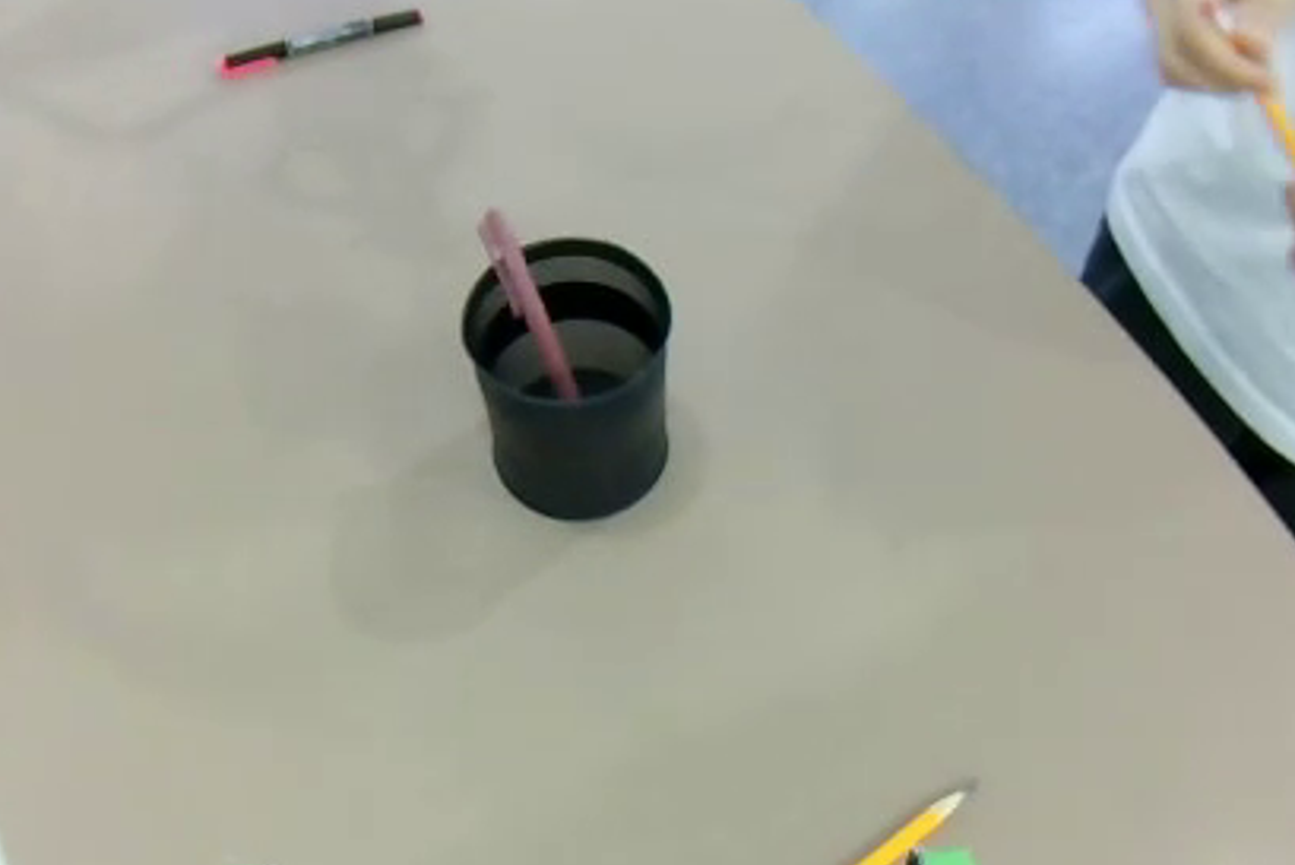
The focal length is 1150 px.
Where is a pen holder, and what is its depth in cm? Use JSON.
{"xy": [587, 457], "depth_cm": 47.2}
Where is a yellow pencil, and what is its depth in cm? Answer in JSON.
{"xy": [932, 822], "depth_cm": 44.6}
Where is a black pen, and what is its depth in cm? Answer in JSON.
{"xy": [242, 61], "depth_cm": 65.8}
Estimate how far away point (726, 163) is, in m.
0.606
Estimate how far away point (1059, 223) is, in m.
1.775
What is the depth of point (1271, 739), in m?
0.451
